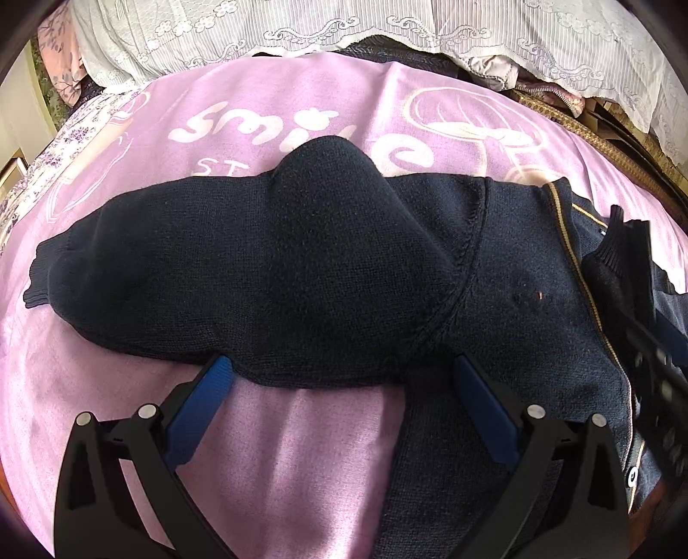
1. Which of point (x=517, y=136) or point (x=210, y=194) is the shorter distance from the camera?
A. point (x=210, y=194) B. point (x=517, y=136)
A
2. Estimate, in the real 3D scene, the distance from point (x=533, y=306) to point (x=483, y=281).
A. 4 cm B. 19 cm C. 6 cm D. 11 cm
A
3. Depth estimate for point (x=428, y=426), please.
A. 9 cm B. 5 cm
A
4. From the camera, how far is point (x=533, y=306)?
A. 51 cm B. 6 cm C. 24 cm D. 12 cm
D
5. How far into the scene is point (x=483, y=281), counting from the camera?
A. 6 cm B. 12 cm
B
6. Say whether point (x=176, y=237) sits closer to the lens than point (x=235, y=422) does.
A. No B. Yes
A
7. Length of the straight line joining point (x=517, y=136) and point (x=210, y=194)?
A. 28 cm B. 6 cm C. 61 cm D. 13 cm
A
8. how far is point (x=428, y=426) from point (x=235, y=422) in real life
A. 8 cm B. 17 cm
A
